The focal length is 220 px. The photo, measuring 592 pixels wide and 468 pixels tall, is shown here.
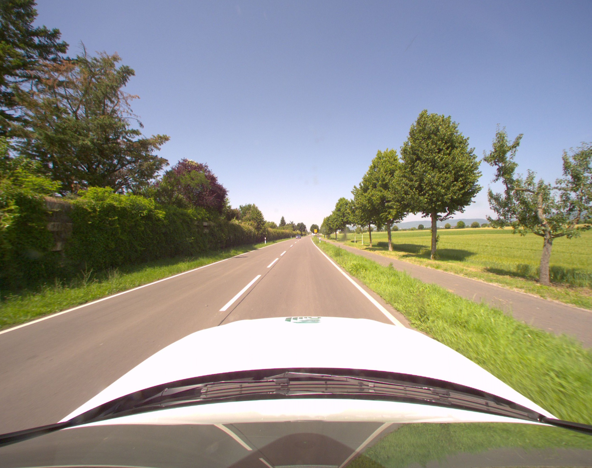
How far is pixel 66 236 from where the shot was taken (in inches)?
283

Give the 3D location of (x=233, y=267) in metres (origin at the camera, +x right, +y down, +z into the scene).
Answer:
(-3.23, 1.66, 10.74)

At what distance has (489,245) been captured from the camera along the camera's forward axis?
24907 mm

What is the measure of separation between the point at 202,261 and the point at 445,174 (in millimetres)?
16142

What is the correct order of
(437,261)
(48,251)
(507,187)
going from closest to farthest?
(48,251), (507,187), (437,261)

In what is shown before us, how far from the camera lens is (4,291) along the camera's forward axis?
215 inches

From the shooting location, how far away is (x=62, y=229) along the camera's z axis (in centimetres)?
709

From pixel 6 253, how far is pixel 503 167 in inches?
666

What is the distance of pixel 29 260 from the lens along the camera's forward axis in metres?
6.00

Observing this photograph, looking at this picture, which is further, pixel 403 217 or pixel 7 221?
pixel 403 217

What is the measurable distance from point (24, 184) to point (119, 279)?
4.25 m

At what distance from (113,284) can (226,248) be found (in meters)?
16.0

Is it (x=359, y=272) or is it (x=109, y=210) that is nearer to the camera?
(x=359, y=272)

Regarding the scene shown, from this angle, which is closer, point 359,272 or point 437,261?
point 359,272

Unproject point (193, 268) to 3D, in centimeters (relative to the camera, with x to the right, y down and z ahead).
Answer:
(-506, 167, 1047)

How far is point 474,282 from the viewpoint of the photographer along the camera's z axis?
879cm

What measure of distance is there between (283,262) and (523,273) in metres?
13.2

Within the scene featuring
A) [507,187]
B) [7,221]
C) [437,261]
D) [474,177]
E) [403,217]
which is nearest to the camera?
[7,221]

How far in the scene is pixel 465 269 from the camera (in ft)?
41.3

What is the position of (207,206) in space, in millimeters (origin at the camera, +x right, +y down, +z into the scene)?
(-8982, -2487, 21562)

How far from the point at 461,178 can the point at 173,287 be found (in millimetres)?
17066

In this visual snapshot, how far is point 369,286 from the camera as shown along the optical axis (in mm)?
6199

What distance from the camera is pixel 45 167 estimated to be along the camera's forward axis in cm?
933
